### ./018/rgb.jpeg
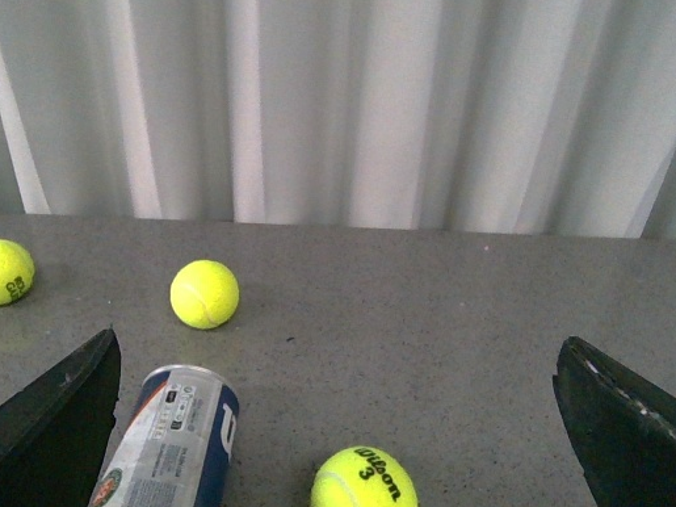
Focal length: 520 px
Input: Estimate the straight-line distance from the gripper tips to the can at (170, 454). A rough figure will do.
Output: 27 centimeters away.
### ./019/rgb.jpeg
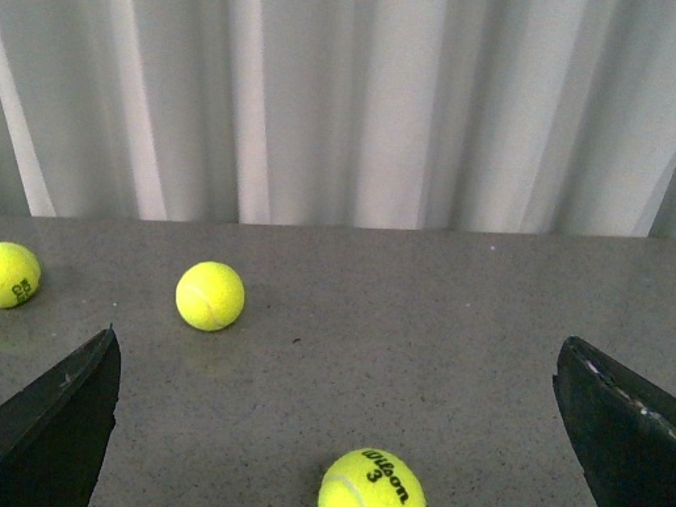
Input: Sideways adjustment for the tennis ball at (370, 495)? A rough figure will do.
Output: About 4 centimeters to the right, I think.
